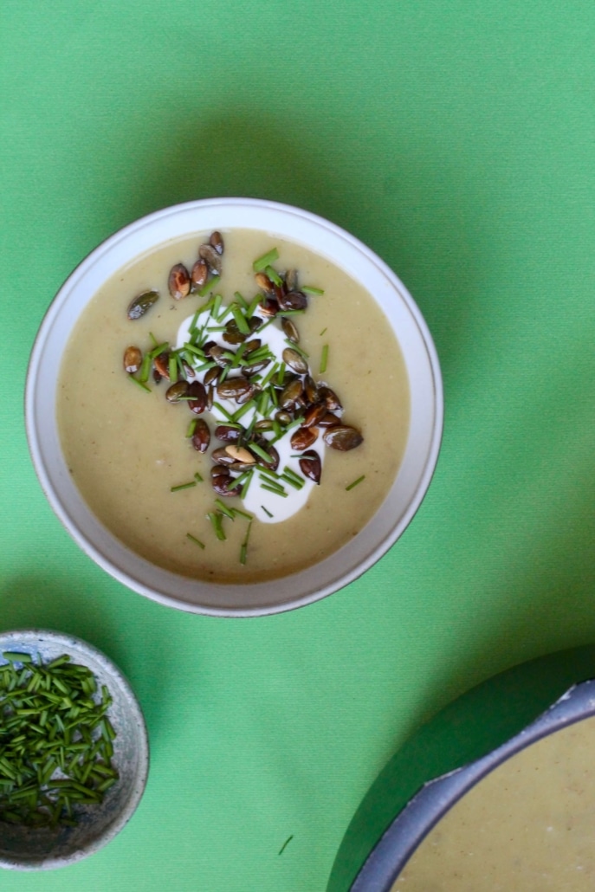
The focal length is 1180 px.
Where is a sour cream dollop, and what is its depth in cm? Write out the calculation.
Location: (229, 408)
Opposite edges: (208, 311), (290, 516)
Apparent size = √((290 - 208)² + (516 - 311)²) = 221 px
Real size ≈ 8.3 cm
Distance from the camera = focal length × real size / apparent size = 1180 × 8.3 / 221 = 44.3 cm
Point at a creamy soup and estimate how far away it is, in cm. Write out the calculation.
Location: (156, 428)
Opposite edges: (62, 439), (408, 393)
Apparent size = √((408 - 62)² + (439 - 393)²) = 349 px
Real size ≈ 13.0 cm
Distance from the camera = focal length × real size / apparent size = 1180 × 13.0 / 349 = 44.0 cm
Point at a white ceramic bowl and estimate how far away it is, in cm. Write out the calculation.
Location: (418, 416)
Opposite edges: (137, 223), (336, 587)
Apparent size = √((336 - 137)² + (587 - 223)²) = 415 px
Real size ≈ 15.2 cm
Distance from the camera = focal length × real size / apparent size = 1180 × 15.2 / 415 = 43.2 cm
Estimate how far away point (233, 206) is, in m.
0.429
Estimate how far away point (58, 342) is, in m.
0.433
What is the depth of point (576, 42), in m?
0.474
